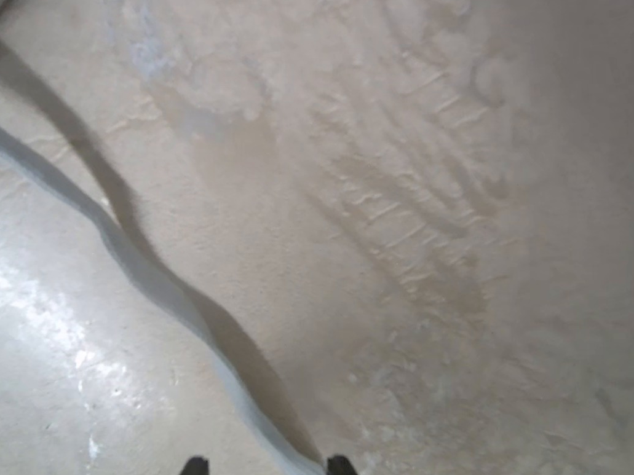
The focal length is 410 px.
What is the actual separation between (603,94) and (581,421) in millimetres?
91

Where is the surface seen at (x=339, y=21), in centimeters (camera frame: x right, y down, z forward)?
(0.5, -5.0, 10.6)

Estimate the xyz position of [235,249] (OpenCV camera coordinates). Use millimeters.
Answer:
(-23, 3, 111)

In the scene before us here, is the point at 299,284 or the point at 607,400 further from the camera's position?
the point at 607,400

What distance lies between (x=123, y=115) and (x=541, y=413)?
0.146 m

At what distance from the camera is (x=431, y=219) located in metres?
0.119

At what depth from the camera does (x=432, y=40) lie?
11.1 centimetres

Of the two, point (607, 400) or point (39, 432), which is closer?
point (39, 432)

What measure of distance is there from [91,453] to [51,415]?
0.052 ft

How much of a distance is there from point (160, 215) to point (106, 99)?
30mm

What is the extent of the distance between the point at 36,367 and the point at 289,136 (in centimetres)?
9.2

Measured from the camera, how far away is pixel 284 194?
111 mm

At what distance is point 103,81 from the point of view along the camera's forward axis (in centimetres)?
9.9

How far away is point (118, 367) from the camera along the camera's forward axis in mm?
111

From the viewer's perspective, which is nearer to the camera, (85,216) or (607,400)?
(85,216)

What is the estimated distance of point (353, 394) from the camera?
0.124m

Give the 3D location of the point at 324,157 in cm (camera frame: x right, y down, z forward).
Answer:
(0.1, -1.9, 11.1)

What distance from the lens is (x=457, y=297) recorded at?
0.124 m

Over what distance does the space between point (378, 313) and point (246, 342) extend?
38 mm

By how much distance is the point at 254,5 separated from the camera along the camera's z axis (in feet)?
0.335

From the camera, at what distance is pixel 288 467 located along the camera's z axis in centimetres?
12.5
